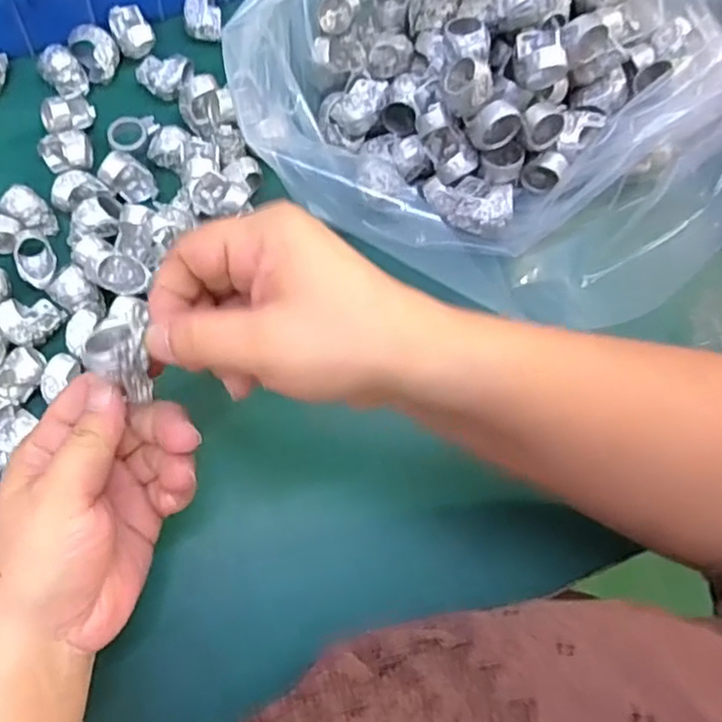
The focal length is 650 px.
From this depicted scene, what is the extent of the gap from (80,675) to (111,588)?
36 millimetres

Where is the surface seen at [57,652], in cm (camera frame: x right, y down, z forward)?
(-11.7, 11.1, 22.8)

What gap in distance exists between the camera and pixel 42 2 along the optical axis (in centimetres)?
38.4

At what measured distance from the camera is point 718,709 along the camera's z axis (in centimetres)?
20.8

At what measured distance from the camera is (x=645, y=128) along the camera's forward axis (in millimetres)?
377

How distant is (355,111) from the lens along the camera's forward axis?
391 mm

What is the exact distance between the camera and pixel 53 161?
0.384 m

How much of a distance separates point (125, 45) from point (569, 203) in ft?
0.970

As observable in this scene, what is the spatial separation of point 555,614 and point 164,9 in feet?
1.410

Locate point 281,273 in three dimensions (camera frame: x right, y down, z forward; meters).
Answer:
(-0.031, -0.031, 0.229)

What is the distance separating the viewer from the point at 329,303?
0.746 feet

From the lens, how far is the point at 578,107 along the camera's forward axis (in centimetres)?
40.7

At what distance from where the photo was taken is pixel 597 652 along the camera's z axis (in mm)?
231

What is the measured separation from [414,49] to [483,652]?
1.081ft

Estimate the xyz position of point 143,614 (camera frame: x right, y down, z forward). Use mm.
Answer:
(-109, 125, 303)

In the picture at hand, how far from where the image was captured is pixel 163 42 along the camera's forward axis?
0.437 meters

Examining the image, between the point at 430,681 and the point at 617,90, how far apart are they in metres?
0.335
